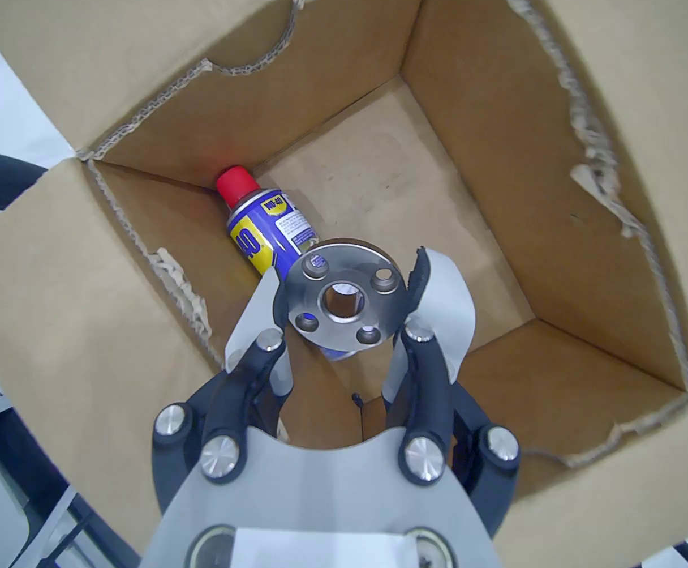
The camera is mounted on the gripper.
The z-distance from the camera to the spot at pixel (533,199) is 0.187 m.
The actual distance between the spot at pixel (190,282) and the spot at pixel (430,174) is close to 0.236 m.
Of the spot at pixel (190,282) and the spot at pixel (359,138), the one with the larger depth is the spot at pixel (359,138).
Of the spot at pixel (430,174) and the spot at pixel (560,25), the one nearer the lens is the spot at pixel (560,25).
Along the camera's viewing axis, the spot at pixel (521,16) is 0.111 m out.
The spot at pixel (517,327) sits 0.294 m from the camera.
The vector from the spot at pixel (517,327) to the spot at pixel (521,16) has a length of 0.272 m.
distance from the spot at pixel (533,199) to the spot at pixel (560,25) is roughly 0.105 m
